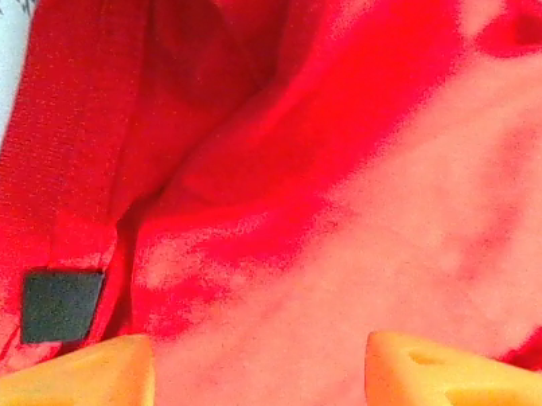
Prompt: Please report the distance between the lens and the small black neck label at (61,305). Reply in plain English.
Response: Measured from the camera, the small black neck label at (61,305) is 11.6 centimetres away.

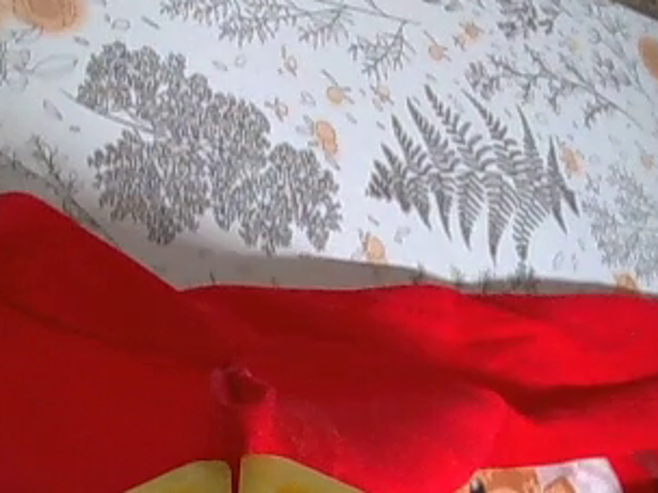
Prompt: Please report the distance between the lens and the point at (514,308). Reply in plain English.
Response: Measured from the camera, the point at (514,308) is 42.7 centimetres away.

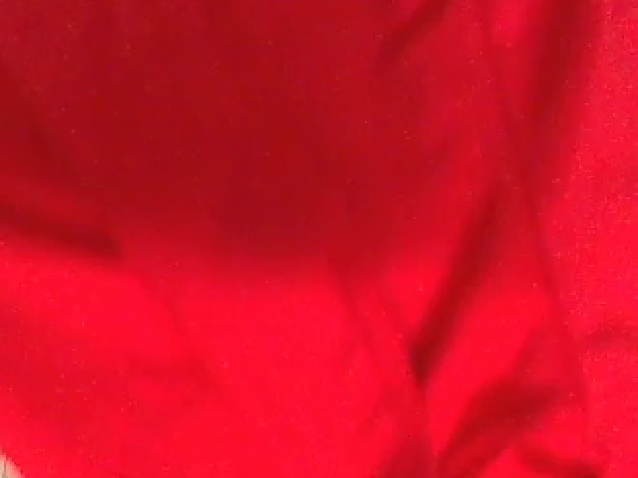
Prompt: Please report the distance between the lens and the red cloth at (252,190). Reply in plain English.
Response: Measured from the camera, the red cloth at (252,190) is 19.5 centimetres away.

